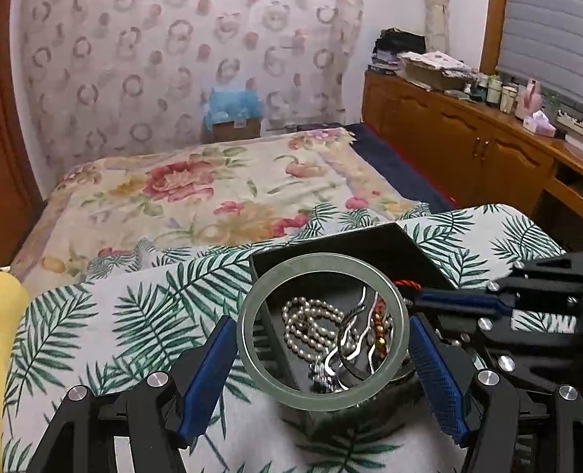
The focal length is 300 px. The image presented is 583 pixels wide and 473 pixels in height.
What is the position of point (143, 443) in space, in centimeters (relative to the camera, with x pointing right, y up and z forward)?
(-3.6, -4.8, 5.1)

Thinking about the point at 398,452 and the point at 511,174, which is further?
the point at 511,174

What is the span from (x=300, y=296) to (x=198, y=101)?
1882 millimetres

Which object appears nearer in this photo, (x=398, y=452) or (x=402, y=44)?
(x=398, y=452)

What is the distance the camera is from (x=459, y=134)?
1313 mm

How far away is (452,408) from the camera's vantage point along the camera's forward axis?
62 mm

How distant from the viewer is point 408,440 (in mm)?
154

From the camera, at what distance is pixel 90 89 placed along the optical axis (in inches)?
55.27

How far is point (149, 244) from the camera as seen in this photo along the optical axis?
2.089 feet

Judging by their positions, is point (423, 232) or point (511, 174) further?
point (511, 174)

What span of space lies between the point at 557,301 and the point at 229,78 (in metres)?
2.02

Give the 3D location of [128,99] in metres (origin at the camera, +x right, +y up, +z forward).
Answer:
(-1.057, 0.862, 1.557)

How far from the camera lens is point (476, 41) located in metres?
1.35

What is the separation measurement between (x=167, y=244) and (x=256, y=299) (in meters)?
0.68

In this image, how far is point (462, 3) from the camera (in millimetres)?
1298

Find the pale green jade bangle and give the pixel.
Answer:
(322,332)

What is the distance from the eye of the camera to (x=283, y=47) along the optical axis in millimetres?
1691

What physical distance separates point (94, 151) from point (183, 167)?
1123 millimetres
